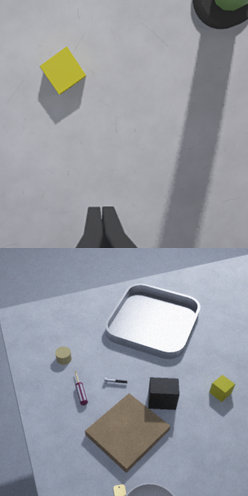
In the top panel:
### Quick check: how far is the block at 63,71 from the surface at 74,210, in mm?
roughly 224 mm

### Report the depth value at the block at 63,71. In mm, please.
That's 350 mm.

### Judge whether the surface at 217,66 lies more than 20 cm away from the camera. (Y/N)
Y

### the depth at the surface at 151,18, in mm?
Looks like 403 mm.

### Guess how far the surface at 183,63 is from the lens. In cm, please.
The depth is 41.8 cm.

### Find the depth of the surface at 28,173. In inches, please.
Roughly 15.9 in from the viewpoint.

